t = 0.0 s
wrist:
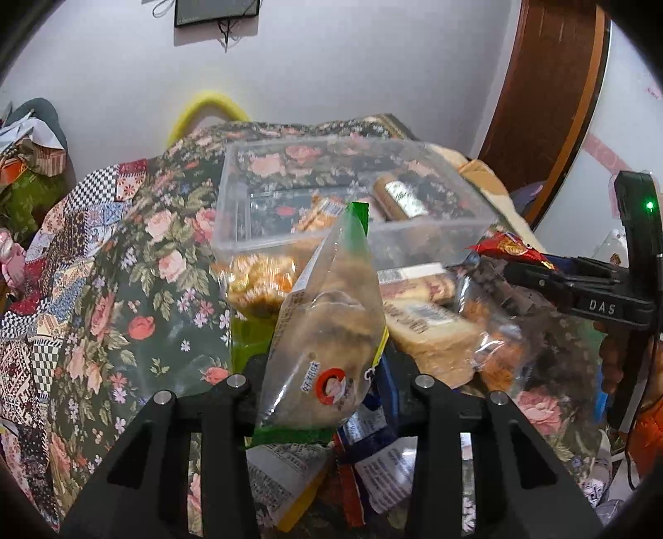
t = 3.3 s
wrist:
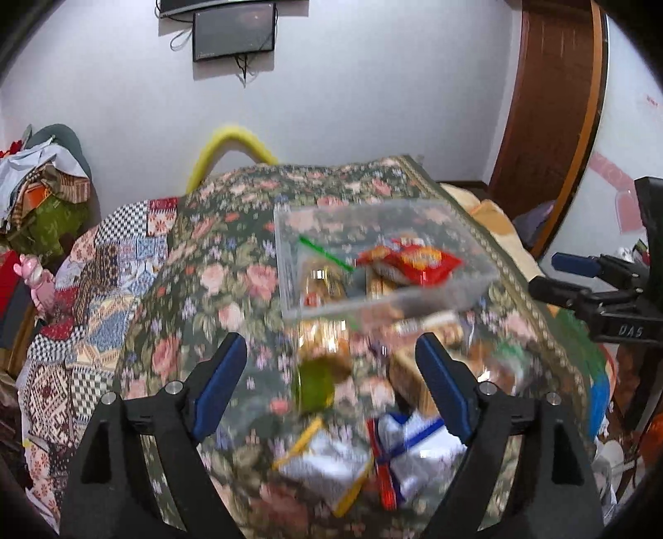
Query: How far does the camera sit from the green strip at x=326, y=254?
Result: About 12.4 in.
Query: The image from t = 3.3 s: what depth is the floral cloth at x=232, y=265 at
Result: Roughly 13.2 in from the viewpoint.
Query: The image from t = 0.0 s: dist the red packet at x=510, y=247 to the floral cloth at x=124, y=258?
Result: It's about 14.8 in.
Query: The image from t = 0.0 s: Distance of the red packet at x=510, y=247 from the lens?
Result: It's roughly 6.7 in from the lens.
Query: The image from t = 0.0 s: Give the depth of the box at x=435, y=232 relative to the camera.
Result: I'd estimate 7.9 in.
